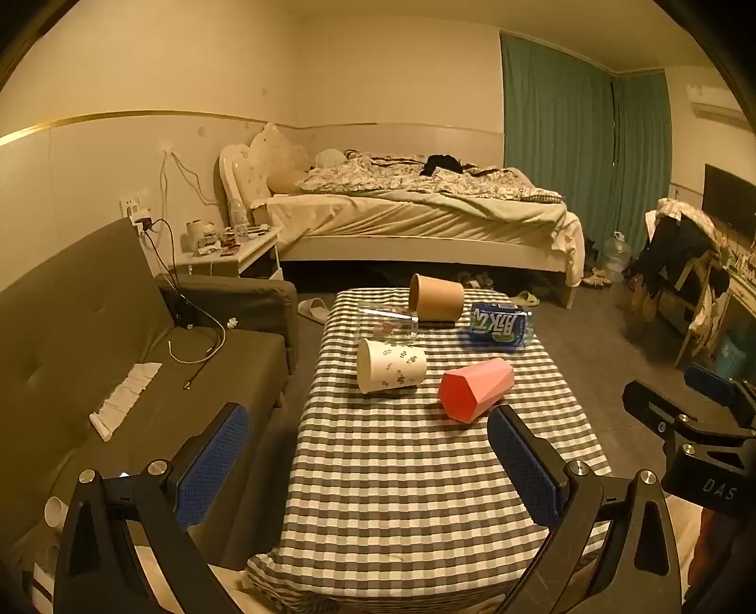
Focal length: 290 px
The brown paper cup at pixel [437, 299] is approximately 7 cm in width.
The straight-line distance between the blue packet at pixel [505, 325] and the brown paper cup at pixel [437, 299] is 13 cm.
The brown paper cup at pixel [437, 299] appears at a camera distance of 49 cm.
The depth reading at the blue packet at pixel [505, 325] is 44 cm.
